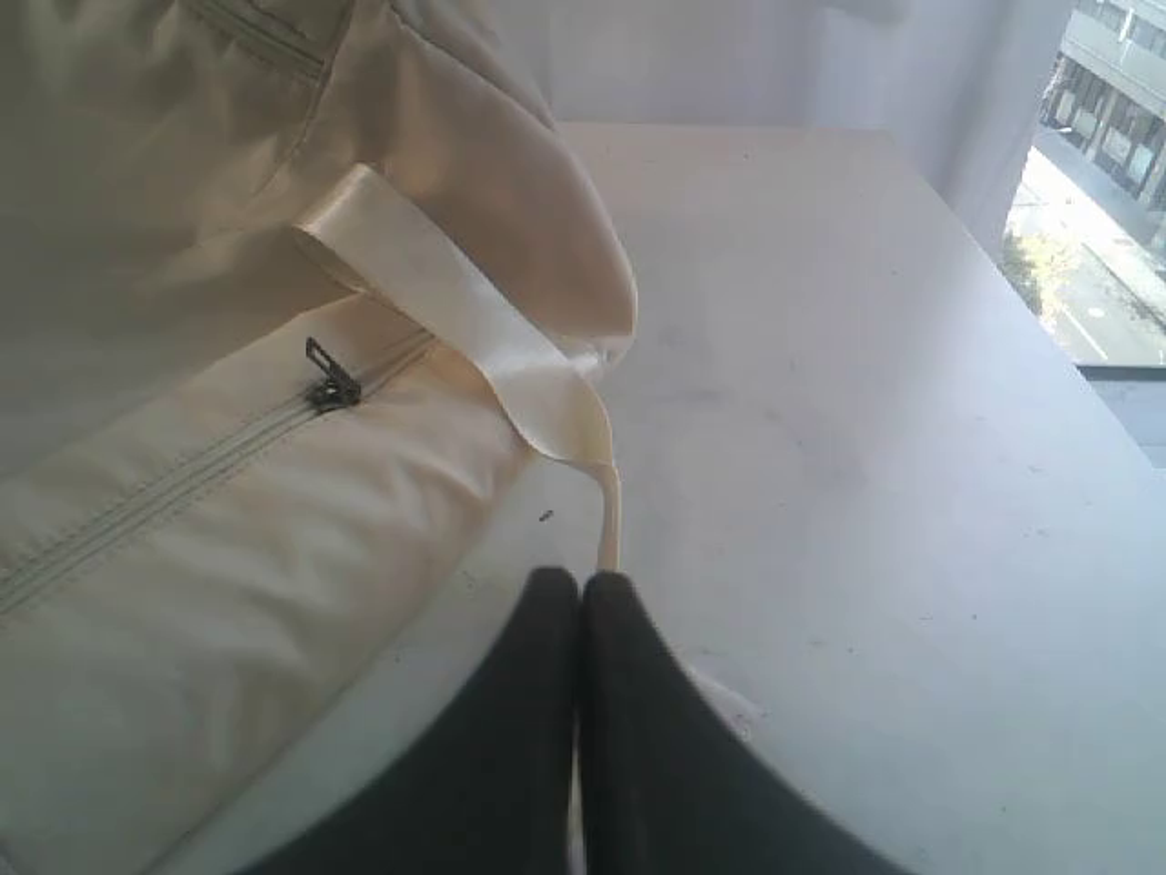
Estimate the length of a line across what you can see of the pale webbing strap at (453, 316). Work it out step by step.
Actual span ~ 15.9 cm
Edge pixels: (337, 185), (619, 503)
Apparent span = sqrt((619 - 337)**2 + (503 - 185)**2) = 425 px
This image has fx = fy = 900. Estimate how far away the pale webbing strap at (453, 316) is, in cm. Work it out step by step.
Distance = focal length * actual span / apparent span = 900 * 15.9 / 425 = 33.7 cm
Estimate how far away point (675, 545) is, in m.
0.33
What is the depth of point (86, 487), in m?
0.25
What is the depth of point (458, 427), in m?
0.30
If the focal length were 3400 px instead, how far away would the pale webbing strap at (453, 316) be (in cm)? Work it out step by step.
Distance = focal length * actual span / apparent span = 3400 * 15.9 / 425 = 127.2 cm
